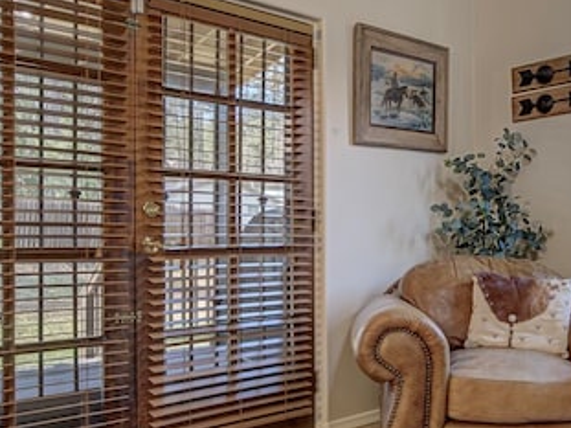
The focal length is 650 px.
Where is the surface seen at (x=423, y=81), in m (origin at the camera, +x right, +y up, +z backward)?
(0.79, 0.76, -3.67)

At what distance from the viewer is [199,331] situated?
9.55 feet

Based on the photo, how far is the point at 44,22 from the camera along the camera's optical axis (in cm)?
262

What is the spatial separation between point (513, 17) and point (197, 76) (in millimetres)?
1953

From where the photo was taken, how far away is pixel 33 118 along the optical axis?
2.58 metres

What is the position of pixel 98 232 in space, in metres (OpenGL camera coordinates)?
(-0.72, -0.07, -2.70)

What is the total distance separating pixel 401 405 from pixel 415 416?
69 millimetres

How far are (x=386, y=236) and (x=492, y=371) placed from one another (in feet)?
3.97

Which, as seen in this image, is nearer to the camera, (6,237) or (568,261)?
(6,237)

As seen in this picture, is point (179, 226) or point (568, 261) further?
point (568, 261)

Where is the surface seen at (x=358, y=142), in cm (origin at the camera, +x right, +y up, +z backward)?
(39, 37, -340)

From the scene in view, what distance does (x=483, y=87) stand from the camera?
12.8 ft

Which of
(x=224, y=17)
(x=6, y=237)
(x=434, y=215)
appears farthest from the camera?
(x=434, y=215)

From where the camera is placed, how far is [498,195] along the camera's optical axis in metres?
3.58

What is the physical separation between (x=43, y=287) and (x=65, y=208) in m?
0.30

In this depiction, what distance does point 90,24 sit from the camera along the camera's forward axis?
2704 millimetres

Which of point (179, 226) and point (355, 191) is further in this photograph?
point (355, 191)

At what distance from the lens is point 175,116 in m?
2.88

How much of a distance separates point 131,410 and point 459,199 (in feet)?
7.11

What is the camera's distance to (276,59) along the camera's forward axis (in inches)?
125

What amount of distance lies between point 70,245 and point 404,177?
179cm

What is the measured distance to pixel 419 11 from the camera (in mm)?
3704

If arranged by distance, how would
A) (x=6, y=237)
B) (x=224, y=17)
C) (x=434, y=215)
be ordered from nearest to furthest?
(x=6, y=237), (x=224, y=17), (x=434, y=215)
